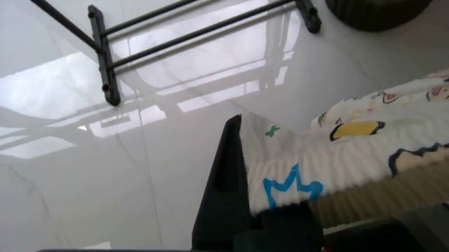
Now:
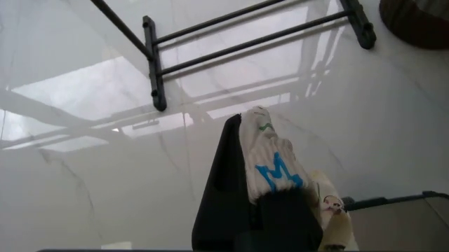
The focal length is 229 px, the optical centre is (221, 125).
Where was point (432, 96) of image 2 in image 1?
[372, 75]
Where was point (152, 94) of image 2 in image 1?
[103, 89]
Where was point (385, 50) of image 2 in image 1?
[330, 34]
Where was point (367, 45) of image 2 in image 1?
[313, 29]
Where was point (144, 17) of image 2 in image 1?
[90, 7]
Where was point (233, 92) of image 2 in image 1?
[189, 82]
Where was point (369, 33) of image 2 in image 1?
[315, 17]
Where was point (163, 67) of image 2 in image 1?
[114, 60]
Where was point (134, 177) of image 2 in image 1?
[92, 176]
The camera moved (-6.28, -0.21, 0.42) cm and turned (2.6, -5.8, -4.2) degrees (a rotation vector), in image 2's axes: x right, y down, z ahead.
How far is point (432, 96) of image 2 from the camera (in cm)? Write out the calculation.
In image 1: (372, 75)
Lens distortion: too large to triangulate
Depth by eye ≈ 64.7 cm
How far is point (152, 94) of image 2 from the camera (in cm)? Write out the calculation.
In image 1: (103, 89)
Lens distortion: small
Without the rotation = (103, 89) rotated by (-2.6, 5.8, 4.2) degrees = (134, 94)
Disparity in x = 134 - 152 = -18 px
Pixels from centre = 134 - 221 = -87 px
Depth = (focal length * move right - pixels from centre * move ahead) / disparity = (229 * (-6.28) - (-87) * 0.42) / (-18) = (-1438.12 - (-36.54)) / (-18) = -1401.58 / (-18) = 77.9 cm
